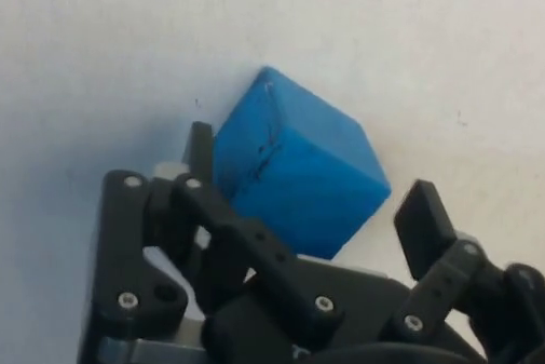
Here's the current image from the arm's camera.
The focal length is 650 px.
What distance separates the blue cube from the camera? 0.216 m
